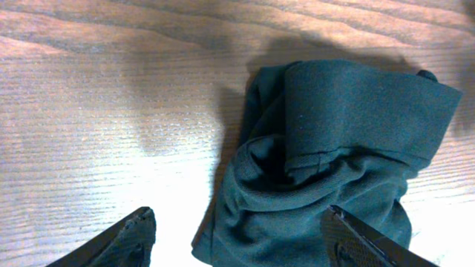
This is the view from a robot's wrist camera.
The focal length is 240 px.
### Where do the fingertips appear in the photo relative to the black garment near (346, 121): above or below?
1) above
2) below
2

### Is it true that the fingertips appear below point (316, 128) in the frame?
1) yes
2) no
1

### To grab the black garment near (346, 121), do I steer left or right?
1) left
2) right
2

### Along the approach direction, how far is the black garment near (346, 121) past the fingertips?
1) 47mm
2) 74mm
2

